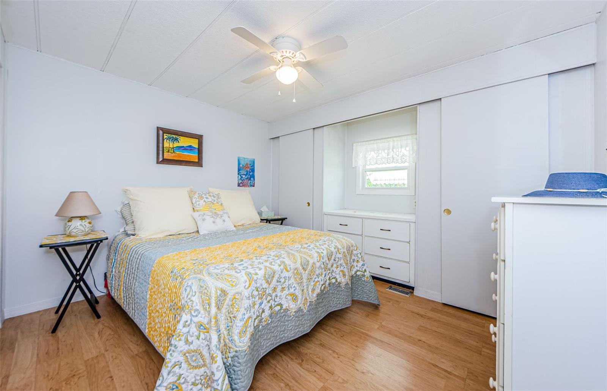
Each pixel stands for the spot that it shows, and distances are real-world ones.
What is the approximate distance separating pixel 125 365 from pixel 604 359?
2.37 meters

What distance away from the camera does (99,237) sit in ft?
6.63

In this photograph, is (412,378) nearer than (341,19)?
Yes

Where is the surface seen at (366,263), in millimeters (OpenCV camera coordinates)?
(845, 912, 3104)

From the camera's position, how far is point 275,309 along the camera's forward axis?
59.3 inches

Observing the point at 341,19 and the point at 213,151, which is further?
the point at 213,151

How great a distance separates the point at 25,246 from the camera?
207 centimetres

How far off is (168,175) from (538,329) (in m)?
3.44

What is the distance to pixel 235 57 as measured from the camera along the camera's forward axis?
2.14 meters

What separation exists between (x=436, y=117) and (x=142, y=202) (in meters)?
3.12

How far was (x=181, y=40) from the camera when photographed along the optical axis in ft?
6.22

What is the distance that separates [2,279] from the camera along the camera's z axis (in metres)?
1.95

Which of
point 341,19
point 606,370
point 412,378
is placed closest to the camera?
point 606,370

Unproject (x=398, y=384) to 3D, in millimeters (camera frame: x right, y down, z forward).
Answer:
(565, 1119, 1364)

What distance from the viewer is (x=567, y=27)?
175cm

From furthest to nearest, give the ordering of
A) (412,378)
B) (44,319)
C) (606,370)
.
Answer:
(44,319)
(412,378)
(606,370)

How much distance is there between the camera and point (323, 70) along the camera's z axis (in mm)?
2350

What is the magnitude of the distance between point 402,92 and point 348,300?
2.31 metres

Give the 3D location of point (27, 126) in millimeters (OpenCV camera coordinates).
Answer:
(-2462, -614, 2057)

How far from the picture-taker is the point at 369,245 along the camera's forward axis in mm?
3059

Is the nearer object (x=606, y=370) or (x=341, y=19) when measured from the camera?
(x=606, y=370)

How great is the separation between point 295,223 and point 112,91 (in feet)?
9.33

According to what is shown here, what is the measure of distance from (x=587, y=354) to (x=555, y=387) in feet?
0.59
